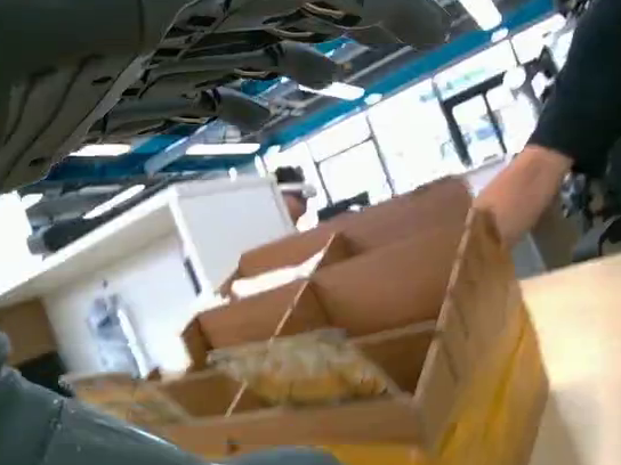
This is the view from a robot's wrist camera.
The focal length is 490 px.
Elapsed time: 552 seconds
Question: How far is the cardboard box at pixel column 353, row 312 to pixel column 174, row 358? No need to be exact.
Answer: 26 inches

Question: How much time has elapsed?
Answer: The elapsed time is 552 seconds.

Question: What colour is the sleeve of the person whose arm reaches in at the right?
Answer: Black

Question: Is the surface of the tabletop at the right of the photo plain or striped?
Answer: Plain, without stripes

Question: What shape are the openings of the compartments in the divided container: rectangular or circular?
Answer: Rectangular

